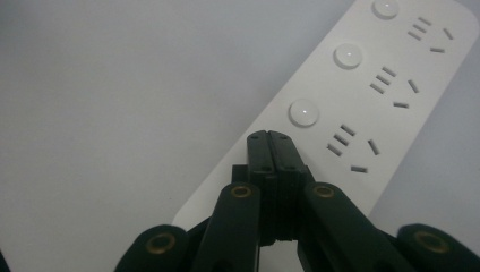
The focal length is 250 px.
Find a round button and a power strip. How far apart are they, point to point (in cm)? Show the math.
Round button: at (302, 112), depth ≈ 12.7 cm
Power strip: at (368, 95), depth ≈ 13.1 cm
Gap across the image ≈ 3.8 cm
Depth gap = 13.1 - 12.7 = 0.4 cm
Distance = sqrt(gap across the image^2 + depth gap^2) = sqrt(3.8^2 + 0.4^2) = 3.8 cm
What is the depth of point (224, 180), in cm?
11.1
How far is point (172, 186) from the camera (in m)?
0.15
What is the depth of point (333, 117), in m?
0.13
